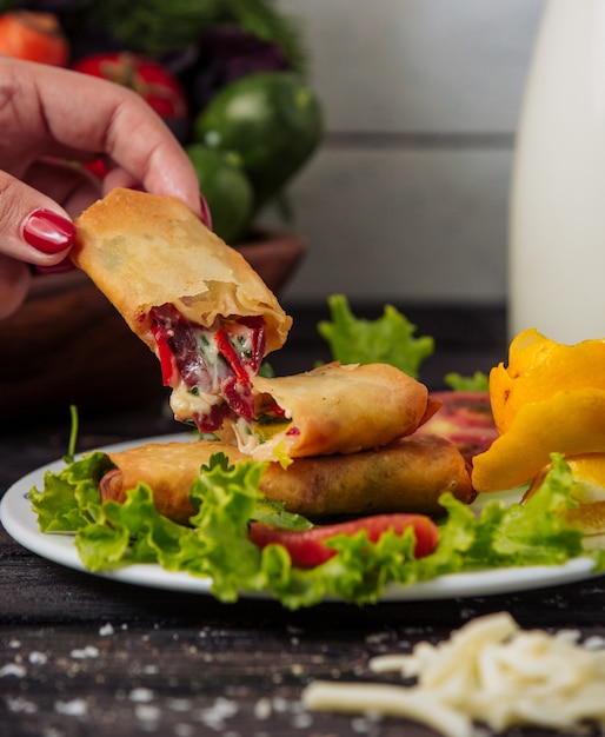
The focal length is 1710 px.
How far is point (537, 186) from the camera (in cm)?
66.1
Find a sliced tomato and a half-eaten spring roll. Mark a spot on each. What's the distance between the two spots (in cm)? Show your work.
Sliced tomato: pixel (318, 536), depth ≈ 44.0 cm
Half-eaten spring roll: pixel (183, 299), depth ≈ 52.0 cm
Gap in the image plane ≈ 7.6 cm
Depth gap = 52.0 - 44.0 = 8.0 cm
Distance = √(gap in the image plane² + depth gap²) = √(7.6² + 8.0²) = 11.0 cm
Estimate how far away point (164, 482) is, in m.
0.479
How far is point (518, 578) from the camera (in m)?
0.429
